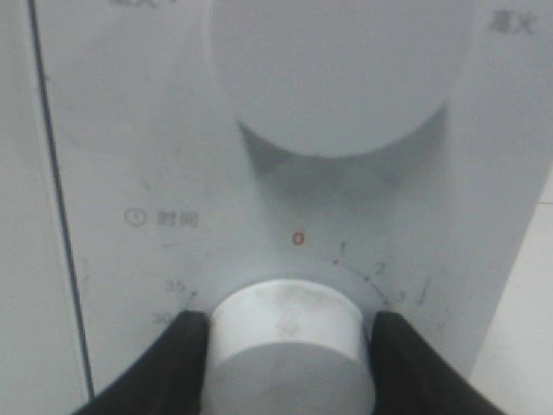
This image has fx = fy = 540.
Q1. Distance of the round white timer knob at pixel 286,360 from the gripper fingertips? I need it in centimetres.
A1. 1.4

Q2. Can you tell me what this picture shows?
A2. Two dark gripper fingers are at the lower of two round white knobs on a pale control panel, which has numbers and Chinese characters printed on it.

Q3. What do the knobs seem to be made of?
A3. They look like they are made of smooth plastic.

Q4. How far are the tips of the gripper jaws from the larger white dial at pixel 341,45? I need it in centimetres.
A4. 7.1

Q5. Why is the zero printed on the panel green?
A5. It's reddish-orange, not green.

